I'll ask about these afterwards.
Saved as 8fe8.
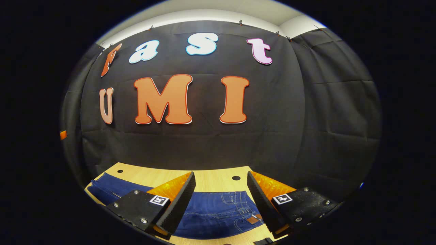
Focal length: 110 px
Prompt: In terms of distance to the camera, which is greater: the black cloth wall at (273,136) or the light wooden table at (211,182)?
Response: black cloth wall

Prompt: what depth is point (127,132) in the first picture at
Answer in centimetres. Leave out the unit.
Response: 51.6

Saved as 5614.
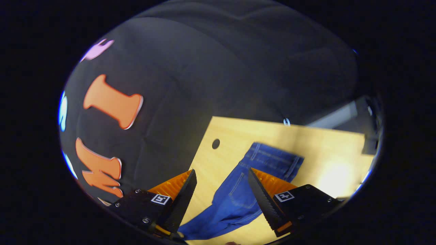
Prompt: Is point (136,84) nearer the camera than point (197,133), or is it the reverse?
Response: point (136,84)

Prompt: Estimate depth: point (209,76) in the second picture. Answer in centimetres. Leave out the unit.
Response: 53.5

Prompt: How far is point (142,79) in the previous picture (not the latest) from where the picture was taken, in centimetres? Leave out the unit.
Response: 47.1

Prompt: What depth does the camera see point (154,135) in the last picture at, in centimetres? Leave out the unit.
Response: 48.5

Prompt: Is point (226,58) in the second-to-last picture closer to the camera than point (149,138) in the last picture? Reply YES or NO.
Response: NO

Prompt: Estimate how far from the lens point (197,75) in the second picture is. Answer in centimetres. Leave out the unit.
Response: 53.1

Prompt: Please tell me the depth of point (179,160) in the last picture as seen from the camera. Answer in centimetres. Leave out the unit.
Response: 59.1

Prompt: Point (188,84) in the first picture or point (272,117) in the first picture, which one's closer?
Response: point (188,84) in the first picture

